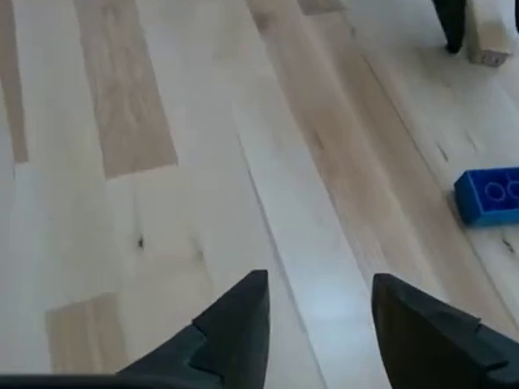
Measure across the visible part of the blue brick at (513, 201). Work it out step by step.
Physical span ~ 3.5 cm
Opposite edges: (510, 169), (515, 222)
Span in the image = sqrt((515 - 510)**2 + (222 - 169)**2) = 53 px
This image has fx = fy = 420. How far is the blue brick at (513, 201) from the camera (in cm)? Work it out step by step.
Distance = focal length * physical span / span in the image = 420 * 3.5 / 53 = 27.7 cm
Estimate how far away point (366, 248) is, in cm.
25.9
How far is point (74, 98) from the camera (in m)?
0.286
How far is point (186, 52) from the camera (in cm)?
31.4
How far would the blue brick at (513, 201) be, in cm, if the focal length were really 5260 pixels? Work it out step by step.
Distance = focal length * physical span / span in the image = 5260 * 3.5 / 53 = 347.4 cm
